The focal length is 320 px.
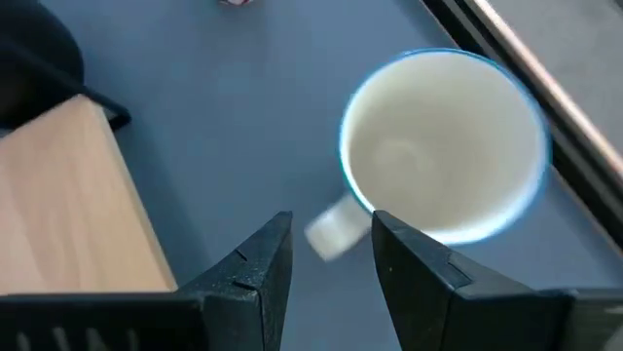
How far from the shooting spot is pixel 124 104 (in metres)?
0.278

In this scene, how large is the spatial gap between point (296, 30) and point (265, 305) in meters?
0.264

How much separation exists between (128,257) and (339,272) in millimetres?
145

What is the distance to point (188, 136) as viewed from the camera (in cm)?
26.8

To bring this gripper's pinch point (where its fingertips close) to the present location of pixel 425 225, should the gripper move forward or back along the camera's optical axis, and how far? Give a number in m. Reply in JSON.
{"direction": "forward", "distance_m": 0.088}

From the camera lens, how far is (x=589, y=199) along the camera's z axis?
22.5 cm

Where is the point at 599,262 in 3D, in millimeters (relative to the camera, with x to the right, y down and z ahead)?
(204, 61, 222)

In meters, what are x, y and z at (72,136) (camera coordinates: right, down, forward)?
(-0.172, -0.029, 0.225)

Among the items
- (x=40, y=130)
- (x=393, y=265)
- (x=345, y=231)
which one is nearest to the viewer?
(x=393, y=265)

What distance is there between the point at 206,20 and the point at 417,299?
301mm

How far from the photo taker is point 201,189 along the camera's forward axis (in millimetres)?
258

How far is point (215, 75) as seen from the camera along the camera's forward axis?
27.7cm

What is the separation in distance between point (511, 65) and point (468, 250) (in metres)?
0.151

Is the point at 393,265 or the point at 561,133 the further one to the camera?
the point at 561,133

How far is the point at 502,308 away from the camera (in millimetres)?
47

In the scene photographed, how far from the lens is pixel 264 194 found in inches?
9.97

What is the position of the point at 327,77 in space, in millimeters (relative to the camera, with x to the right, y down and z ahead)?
(13, -84, 268)

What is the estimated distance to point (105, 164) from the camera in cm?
21.9

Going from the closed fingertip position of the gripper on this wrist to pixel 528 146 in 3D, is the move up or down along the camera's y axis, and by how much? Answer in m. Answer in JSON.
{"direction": "up", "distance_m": 0.032}

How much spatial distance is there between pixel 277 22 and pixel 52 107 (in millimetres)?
200

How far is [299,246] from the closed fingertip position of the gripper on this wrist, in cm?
14.0

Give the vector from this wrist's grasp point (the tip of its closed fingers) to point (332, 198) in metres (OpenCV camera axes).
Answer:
(0.005, -0.002, 0.139)

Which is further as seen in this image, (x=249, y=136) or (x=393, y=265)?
(x=249, y=136)

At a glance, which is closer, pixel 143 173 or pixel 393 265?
pixel 393 265

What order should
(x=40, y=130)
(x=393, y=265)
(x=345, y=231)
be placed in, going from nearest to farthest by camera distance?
(x=393, y=265) < (x=345, y=231) < (x=40, y=130)

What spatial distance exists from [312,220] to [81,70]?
0.804 feet

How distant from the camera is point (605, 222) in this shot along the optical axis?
0.223m
